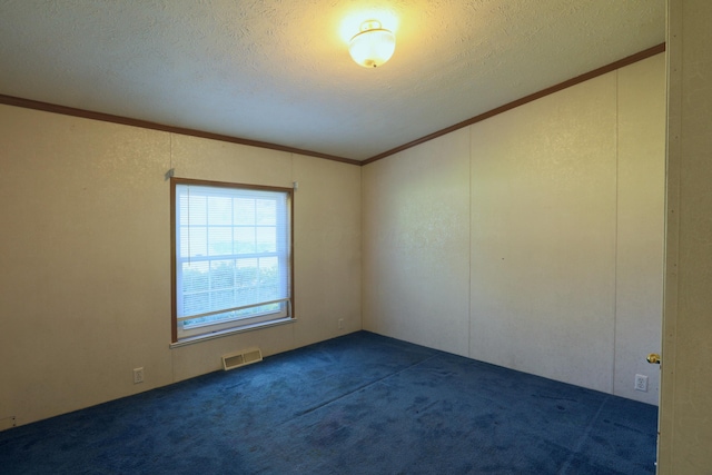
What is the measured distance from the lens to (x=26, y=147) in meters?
2.53

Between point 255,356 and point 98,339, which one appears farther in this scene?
point 255,356

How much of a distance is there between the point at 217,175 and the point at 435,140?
257 centimetres

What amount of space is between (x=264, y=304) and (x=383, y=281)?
170cm

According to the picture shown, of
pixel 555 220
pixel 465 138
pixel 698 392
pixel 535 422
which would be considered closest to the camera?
pixel 698 392

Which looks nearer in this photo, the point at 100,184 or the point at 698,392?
the point at 698,392

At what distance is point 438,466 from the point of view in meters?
2.05

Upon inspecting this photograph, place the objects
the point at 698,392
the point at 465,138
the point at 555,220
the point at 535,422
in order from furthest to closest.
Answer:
the point at 465,138
the point at 555,220
the point at 535,422
the point at 698,392

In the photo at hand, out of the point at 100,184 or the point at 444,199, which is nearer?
the point at 100,184

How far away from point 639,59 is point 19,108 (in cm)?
487

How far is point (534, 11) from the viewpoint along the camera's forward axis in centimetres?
210

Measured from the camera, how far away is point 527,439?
230 cm

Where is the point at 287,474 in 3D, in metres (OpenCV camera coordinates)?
(-0.41, 1.41, 1.99)

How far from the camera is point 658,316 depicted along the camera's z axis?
266 centimetres

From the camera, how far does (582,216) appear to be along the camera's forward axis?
10.0 ft

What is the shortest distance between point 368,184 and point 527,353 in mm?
2942

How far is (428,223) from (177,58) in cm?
306

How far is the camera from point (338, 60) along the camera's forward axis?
7.93 feet

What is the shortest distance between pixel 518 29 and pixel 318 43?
135cm

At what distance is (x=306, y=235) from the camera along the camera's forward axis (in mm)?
4324

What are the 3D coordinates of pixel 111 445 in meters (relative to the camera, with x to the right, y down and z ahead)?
(-1.66, 1.42, 2.27)

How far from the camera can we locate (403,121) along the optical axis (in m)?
3.68

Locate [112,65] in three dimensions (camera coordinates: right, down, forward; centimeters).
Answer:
(-162, -115, 222)
